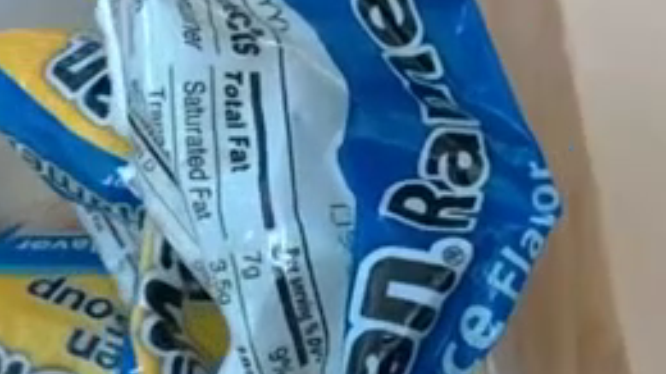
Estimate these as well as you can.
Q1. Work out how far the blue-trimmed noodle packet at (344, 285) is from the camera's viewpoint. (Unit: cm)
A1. The camera is separated from the blue-trimmed noodle packet at (344, 285) by 8.1 cm.

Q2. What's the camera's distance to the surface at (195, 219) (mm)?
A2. The surface at (195, 219) is at a depth of 89 mm.

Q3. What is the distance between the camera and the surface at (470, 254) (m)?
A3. The range from the camera to the surface at (470, 254) is 0.079 m.

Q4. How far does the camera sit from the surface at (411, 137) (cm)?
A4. The surface at (411, 137) appears at a camera distance of 8.4 cm.

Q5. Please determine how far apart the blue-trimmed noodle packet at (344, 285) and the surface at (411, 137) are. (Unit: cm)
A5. The blue-trimmed noodle packet at (344, 285) and the surface at (411, 137) sit about 1.6 cm from each other.

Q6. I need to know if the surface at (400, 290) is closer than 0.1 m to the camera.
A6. yes

